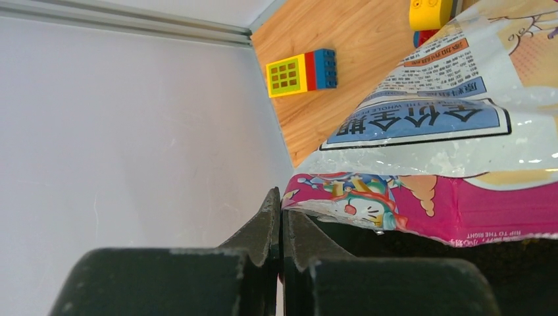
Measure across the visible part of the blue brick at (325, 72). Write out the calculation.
Physical size ≈ 6.3 cm
Edge pixels: (324, 48), (327, 88)
Apparent size = √((327 - 324)² + (88 - 48)²) = 40 px
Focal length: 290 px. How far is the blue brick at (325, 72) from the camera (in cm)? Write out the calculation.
Depth = focal length · physical size / apparent size = 290 · 6.3 / 40 = 45.7 cm
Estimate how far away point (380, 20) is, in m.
0.416
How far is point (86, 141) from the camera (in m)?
0.402
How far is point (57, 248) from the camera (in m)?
0.353
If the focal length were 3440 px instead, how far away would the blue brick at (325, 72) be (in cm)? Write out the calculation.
Depth = focal length · physical size / apparent size = 3440 · 6.3 / 40 = 541.8 cm
